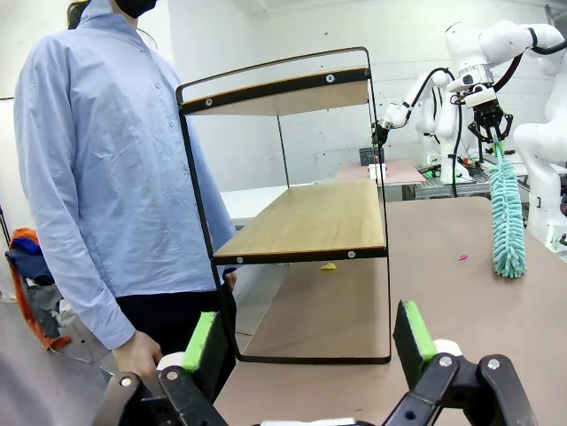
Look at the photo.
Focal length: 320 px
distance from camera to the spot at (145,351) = 0.475 m
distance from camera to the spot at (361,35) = 3.036 m
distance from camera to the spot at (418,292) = 0.510 m
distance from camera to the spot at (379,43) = 3.025 m
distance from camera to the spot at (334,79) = 0.280 m
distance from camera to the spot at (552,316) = 0.345 m
